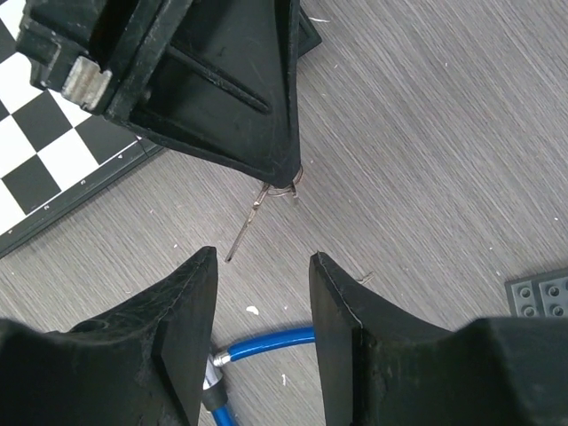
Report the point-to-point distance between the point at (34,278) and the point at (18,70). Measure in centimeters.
16.7 centimeters

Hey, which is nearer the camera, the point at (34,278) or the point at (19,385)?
The point at (19,385)

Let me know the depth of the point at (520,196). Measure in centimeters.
31.9 centimeters

